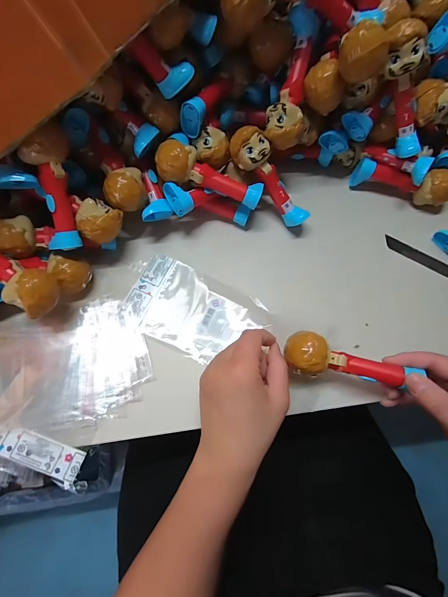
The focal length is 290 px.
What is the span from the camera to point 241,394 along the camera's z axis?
231mm

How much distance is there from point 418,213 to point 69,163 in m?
0.437

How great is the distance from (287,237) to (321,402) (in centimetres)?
20.3

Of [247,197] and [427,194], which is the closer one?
[247,197]

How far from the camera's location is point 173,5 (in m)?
0.250

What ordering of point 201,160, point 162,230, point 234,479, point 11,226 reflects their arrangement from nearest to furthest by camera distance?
point 234,479
point 11,226
point 201,160
point 162,230

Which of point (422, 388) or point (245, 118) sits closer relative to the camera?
point (422, 388)

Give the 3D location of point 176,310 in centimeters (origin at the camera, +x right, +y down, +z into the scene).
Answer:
(-5.5, 1.4, 34.3)

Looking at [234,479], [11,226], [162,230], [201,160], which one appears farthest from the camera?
[162,230]

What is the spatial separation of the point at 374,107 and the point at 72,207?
36.3 cm

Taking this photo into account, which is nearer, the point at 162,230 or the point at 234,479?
the point at 234,479

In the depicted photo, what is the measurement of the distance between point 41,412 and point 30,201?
22.2cm

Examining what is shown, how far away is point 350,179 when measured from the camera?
40.4 centimetres

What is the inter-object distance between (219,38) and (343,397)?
0.379m

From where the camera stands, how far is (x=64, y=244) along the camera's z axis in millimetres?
303

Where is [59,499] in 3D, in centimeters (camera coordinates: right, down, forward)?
(-30.6, 37.5, 54.9)

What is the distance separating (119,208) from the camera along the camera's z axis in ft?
1.055

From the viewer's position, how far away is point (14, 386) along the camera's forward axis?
30.4 centimetres

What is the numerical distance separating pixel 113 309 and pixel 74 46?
0.759 ft

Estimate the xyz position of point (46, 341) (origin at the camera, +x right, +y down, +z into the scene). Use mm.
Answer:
(-191, 46, 318)

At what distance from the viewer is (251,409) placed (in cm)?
23.6

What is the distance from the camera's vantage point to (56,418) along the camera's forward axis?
11.78 inches

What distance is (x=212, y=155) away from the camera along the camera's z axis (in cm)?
33.6
